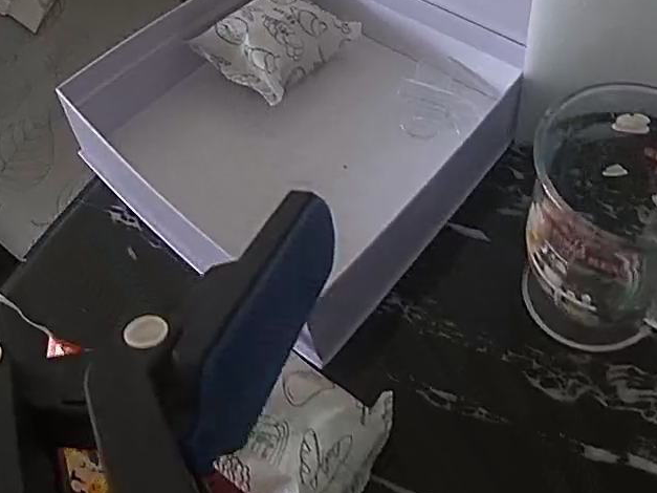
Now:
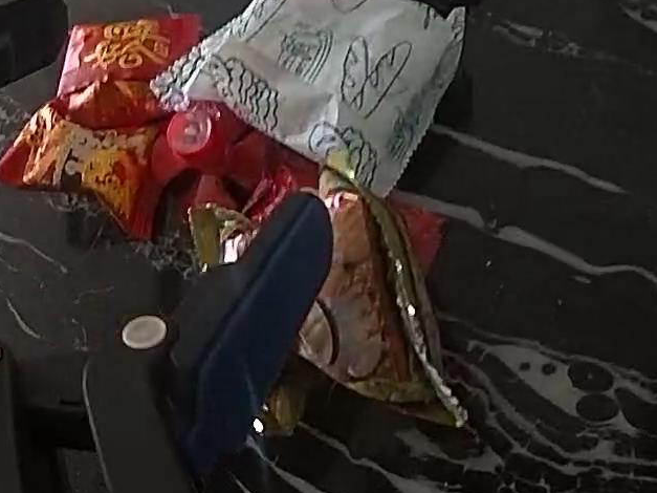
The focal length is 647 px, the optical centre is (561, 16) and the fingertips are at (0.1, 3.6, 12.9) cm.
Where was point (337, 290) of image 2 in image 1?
out of view
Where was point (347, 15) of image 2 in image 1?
[299, 409]
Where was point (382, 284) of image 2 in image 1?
out of view
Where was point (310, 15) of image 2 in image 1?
[270, 409]
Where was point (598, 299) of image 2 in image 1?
out of view
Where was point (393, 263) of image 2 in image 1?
out of view
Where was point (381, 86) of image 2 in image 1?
[330, 471]
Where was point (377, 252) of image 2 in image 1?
out of view
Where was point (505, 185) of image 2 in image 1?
out of view
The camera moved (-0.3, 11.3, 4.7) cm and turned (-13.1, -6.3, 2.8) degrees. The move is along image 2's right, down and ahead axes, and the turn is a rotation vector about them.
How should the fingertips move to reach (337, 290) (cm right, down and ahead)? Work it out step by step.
Match in image 1: out of view, so can't triangulate
Depth by eye ≈ 13.5 cm
Right of the camera ≈ -5.2 cm
Down from the camera ≈ 6.4 cm
Offset = (right, down, depth) − fingertips = (-5.2, 6.4, 13.5) − (0.1, 3.6, 12.9) = (-5.3, 2.8, 0.6) cm
Between the fingers? no
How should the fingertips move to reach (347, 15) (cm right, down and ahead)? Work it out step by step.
Match in image 1: (299, 409)
Lens distortion: too large to triangulate
Depth by eye ≈ 21.2 cm
Right of the camera ≈ -7.3 cm
Down from the camera ≈ -0.1 cm
Offset = (right, down, depth) − fingertips = (-7.3, -0.1, 21.2) − (0.1, 3.6, 12.9) = (-7.4, -3.7, 8.3) cm
Between the fingers? no
